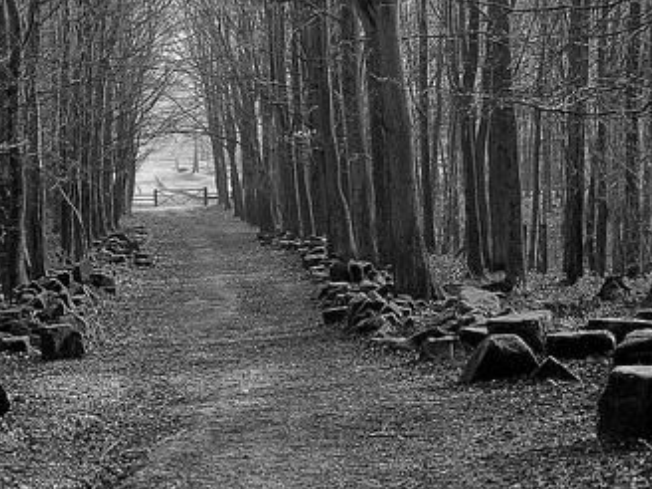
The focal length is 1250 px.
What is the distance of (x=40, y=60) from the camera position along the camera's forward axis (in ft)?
68.4

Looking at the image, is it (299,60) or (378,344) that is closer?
(378,344)

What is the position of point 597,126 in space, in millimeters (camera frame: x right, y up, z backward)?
(5319, 2329, -24981)

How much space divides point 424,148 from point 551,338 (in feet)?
55.1

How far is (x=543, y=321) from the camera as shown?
38.4 ft

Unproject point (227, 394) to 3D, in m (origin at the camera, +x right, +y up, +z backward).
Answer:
(-0.87, -1.33, -11.05)

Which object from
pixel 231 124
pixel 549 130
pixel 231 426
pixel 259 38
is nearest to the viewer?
pixel 231 426

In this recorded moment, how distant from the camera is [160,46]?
1669 inches

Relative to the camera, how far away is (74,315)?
51.4 feet

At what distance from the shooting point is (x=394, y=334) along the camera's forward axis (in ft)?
45.8

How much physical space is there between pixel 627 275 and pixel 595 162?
3.18 meters

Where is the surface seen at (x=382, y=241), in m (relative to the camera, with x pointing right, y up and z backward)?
(0.93, 0.05, -20.79)

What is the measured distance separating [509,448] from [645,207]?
20.7m

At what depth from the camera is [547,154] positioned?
33.7 m

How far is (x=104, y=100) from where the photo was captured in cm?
3067

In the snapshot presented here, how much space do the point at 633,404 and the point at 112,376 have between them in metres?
6.24

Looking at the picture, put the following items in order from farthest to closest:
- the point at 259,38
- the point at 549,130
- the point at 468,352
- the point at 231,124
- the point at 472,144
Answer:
the point at 231,124, the point at 259,38, the point at 549,130, the point at 472,144, the point at 468,352

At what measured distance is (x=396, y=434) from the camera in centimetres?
894

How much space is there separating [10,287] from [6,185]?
5.43ft

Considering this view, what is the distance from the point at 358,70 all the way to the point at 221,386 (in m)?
12.7

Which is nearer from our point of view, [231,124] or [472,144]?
[472,144]

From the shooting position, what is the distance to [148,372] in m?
12.7

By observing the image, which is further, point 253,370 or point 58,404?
point 253,370
